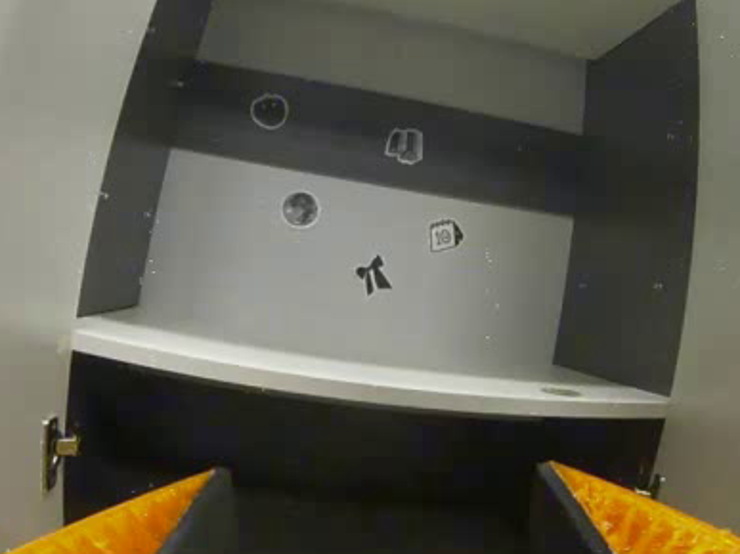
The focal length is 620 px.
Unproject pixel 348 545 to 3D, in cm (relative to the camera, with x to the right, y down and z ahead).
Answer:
(-2.1, 28.8, 52.4)

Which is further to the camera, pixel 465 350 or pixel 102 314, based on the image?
pixel 465 350

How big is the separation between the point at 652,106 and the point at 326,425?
516 mm

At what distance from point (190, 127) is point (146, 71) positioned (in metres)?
0.182

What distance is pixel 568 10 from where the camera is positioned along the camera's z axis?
59.3 centimetres

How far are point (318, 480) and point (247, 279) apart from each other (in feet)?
0.889

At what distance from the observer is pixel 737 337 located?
378mm

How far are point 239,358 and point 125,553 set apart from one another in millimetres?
318

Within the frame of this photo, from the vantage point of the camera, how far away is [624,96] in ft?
1.988

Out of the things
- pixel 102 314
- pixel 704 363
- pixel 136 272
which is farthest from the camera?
pixel 136 272

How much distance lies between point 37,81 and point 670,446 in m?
0.512

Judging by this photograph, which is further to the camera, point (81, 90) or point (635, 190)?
point (635, 190)

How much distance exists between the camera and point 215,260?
65.9 centimetres

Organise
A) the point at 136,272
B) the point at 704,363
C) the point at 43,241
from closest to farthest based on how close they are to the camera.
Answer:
the point at 43,241 < the point at 704,363 < the point at 136,272

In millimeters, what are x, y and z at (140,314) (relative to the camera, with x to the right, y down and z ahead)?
(-236, 48, 599)

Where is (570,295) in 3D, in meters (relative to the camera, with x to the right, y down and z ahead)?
(0.232, 0.028, 0.681)

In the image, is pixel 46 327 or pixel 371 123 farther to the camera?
pixel 371 123

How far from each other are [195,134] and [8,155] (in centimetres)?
42.0

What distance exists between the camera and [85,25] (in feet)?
0.949

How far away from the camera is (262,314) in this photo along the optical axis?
0.669m

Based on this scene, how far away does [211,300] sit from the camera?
662 millimetres

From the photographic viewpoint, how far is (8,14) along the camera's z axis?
0.205m

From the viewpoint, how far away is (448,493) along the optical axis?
681 mm
